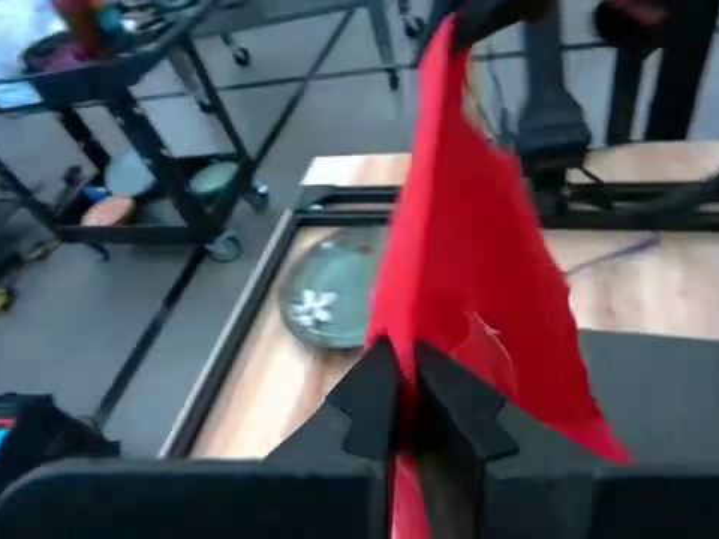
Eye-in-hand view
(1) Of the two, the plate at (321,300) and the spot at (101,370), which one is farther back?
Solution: The spot at (101,370)
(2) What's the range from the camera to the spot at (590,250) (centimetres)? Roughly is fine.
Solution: 61 cm
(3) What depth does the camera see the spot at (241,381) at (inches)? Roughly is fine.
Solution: 24 in
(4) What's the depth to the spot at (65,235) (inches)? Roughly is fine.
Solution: 85 in
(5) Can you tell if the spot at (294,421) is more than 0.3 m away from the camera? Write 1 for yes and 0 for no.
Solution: 1
